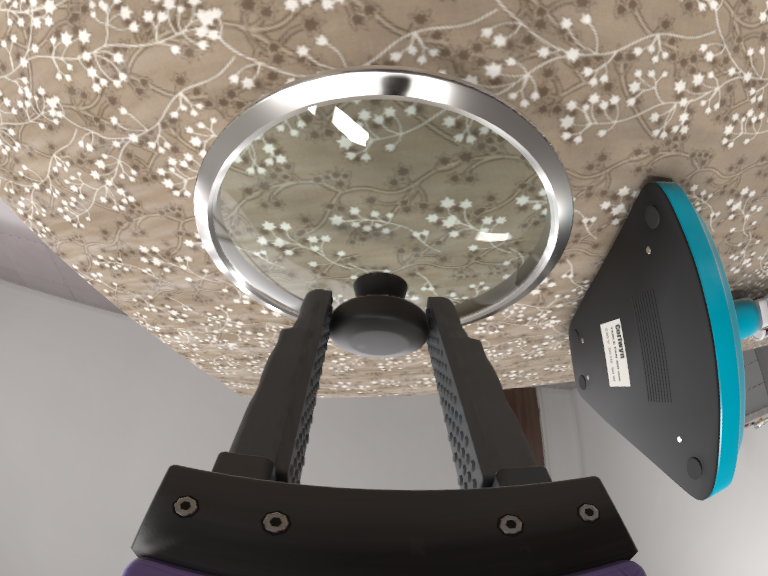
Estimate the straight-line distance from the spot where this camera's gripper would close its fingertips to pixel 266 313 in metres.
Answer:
0.336

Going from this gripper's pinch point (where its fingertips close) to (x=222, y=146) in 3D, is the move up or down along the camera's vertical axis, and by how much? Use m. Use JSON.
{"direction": "up", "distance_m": 0.062}

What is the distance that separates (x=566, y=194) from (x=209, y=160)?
14.3cm

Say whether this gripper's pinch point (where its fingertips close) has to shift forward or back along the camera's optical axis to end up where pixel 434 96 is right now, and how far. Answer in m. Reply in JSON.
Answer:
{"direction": "back", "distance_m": 0.059}

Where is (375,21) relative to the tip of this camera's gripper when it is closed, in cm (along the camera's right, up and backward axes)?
(-0.3, 16.0, -1.1)

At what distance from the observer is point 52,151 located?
0.232 m

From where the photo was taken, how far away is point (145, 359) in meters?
2.085

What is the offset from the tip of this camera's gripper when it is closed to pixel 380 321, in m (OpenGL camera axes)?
(0.001, -0.002, 0.029)

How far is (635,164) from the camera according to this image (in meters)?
0.253

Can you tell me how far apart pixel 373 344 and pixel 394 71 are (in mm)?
102

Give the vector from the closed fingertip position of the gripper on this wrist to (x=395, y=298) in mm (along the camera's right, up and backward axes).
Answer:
(6, 6, 26)

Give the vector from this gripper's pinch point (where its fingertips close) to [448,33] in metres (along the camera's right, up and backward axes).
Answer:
(0.039, 0.156, -0.016)

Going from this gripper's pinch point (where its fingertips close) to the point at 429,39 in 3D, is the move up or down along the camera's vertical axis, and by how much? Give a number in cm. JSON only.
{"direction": "up", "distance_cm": 15.4}

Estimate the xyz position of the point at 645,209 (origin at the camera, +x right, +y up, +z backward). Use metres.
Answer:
(0.222, 0.067, -0.268)

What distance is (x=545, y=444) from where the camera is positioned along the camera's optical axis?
2.917 m

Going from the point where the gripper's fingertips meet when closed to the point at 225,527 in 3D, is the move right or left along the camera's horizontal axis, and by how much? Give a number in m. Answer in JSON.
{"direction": "left", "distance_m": 0.022}

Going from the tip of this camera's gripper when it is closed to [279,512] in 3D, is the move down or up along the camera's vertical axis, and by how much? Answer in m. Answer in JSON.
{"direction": "down", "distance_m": 0.025}

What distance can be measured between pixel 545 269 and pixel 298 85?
0.144 metres

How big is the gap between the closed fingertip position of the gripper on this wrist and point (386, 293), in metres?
0.016

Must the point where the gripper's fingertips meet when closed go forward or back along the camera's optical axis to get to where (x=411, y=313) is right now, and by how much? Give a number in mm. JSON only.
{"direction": "back", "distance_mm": 27}
